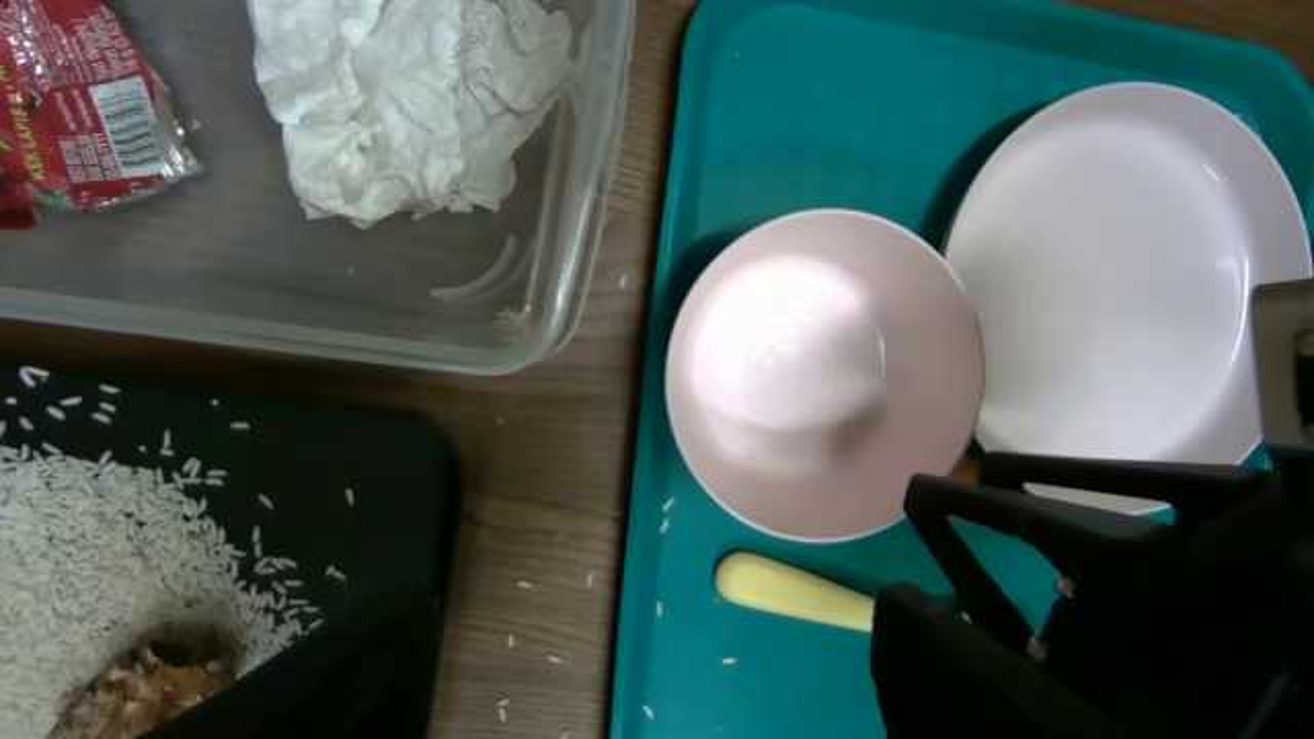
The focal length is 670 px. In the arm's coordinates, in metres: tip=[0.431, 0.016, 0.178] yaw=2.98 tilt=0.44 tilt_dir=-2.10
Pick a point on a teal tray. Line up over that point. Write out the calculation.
Teal tray: at (855, 99)
Where the gripper would land: (580, 431)
Offset right in the image ~ 0.114 m
Offset up in the image ~ 0.141 m
Image right, in the arm's axes = (cos(yaw), sin(yaw)) = (cos(2.98), sin(2.98)) = (-0.987, 0.161)
Image up, in the arm's axes = (-sin(yaw), cos(yaw)) = (-0.161, -0.987)
Move = offset right * image right + offset up * image up = 0.114 * (-0.987, 0.161) + 0.141 * (-0.161, -0.987) = (-0.135, -0.121) m
Target = tip + move = (0.431, 0.016) + (-0.135, -0.121) = (0.296, -0.105) m
Length of the move = sqrt((-0.135)**2 + (-0.121)**2) = 0.181 m
Already lined up (within 0.02 m)? 0.181 >= 0.02, so no
